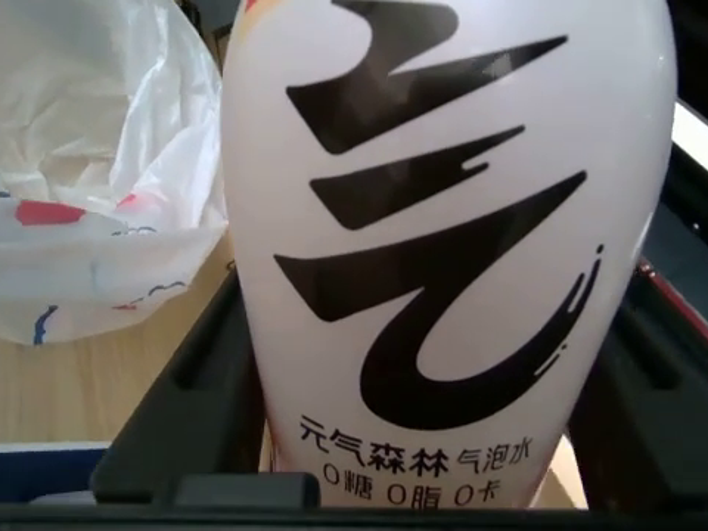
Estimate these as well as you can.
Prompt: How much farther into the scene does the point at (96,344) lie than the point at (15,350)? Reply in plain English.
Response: The front-to-back separation from the point at (15,350) back to the point at (96,344) is 4.4 cm.

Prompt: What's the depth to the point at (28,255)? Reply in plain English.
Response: In camera coordinates, the point at (28,255) has a depth of 17.1 cm.

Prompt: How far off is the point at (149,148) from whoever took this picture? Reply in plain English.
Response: The distance between the camera and the point at (149,148) comes out to 29.1 cm.

